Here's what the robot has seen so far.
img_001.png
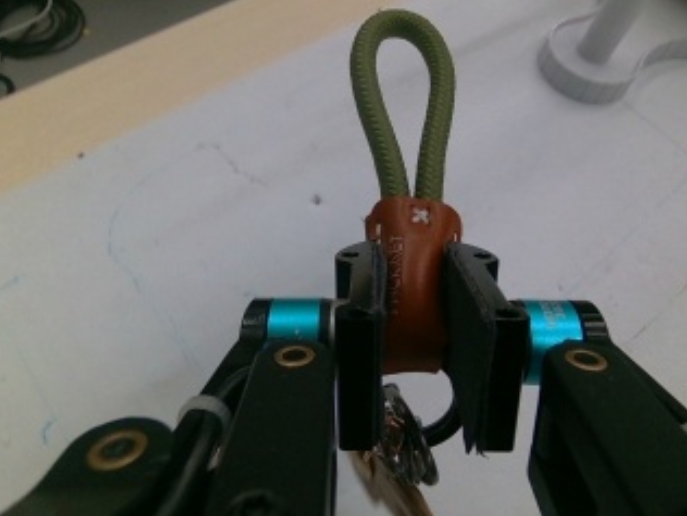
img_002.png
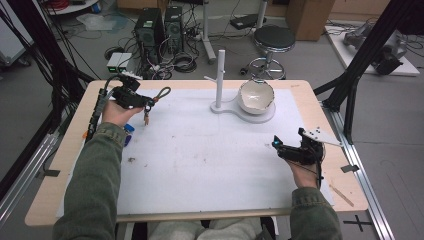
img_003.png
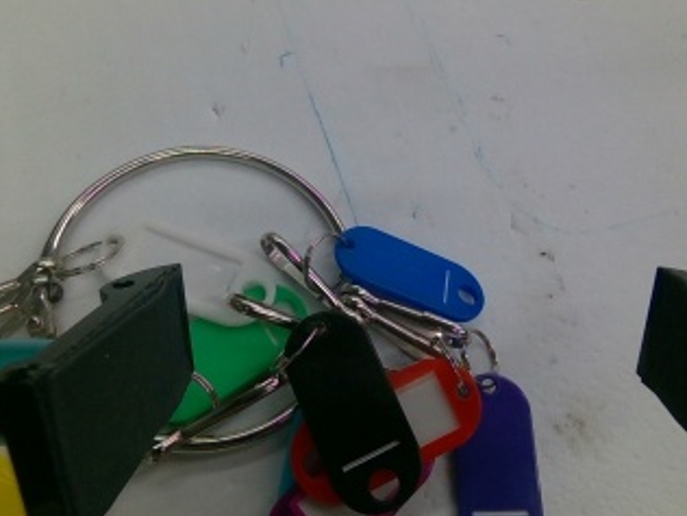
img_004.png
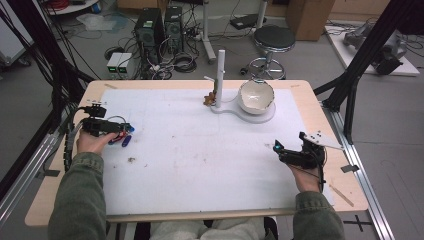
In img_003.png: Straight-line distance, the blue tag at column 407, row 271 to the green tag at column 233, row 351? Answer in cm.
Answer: 5.3
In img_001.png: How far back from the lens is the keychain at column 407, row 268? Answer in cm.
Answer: 10.1
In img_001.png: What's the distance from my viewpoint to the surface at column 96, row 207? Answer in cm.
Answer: 23.4
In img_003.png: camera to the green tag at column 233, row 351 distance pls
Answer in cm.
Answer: 12.3
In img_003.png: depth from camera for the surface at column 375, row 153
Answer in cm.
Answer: 16.2
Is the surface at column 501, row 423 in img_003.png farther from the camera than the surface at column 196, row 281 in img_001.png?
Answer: no
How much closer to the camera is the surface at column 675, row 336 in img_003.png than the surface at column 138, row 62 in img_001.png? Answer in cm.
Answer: 21.4
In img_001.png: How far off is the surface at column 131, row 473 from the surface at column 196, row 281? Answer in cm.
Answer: 17.1
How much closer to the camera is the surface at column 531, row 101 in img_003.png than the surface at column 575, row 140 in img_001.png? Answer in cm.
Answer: 8.0
